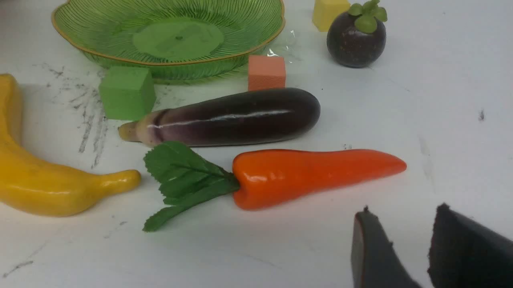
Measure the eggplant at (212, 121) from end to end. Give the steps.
Actual size: about 17.0 cm
Opposite edges: (118, 132), (320, 110)
Apparent size = sqrt((320 - 118)^2 + (132 - 110)^2) = 203 px
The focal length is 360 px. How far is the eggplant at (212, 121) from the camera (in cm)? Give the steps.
Depth = focal length * actual size / apparent size = 360 * 17.0 / 203 = 30.1 cm
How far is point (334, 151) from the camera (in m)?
0.315
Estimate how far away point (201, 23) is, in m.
0.473
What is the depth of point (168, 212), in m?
0.239
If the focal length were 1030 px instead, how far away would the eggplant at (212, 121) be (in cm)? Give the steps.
Depth = focal length * actual size / apparent size = 1030 * 17.0 / 203 = 86.3 cm
